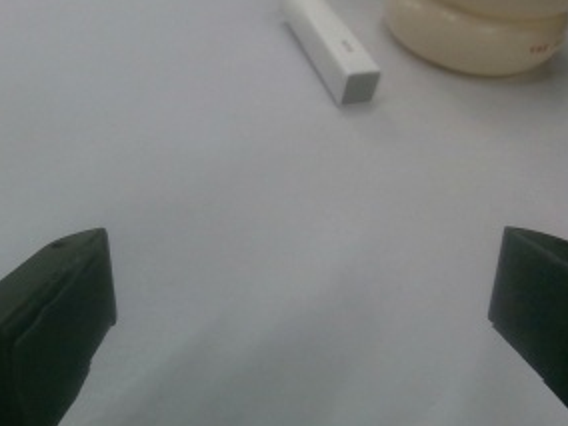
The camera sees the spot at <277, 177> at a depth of 18 cm.
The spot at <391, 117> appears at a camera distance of 22 cm.
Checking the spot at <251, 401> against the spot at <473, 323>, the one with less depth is the spot at <251, 401>.
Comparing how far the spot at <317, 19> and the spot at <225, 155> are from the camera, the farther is the spot at <317, 19>.
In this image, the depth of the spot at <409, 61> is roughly 25 cm.
